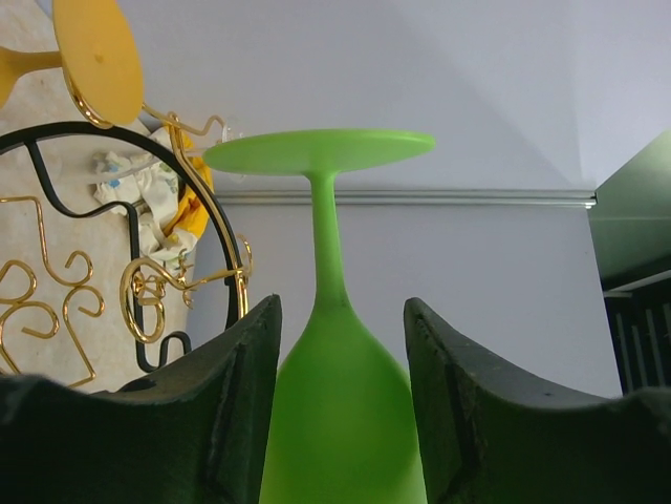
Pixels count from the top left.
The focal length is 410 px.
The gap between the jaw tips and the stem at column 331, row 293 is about 14 millimeters.
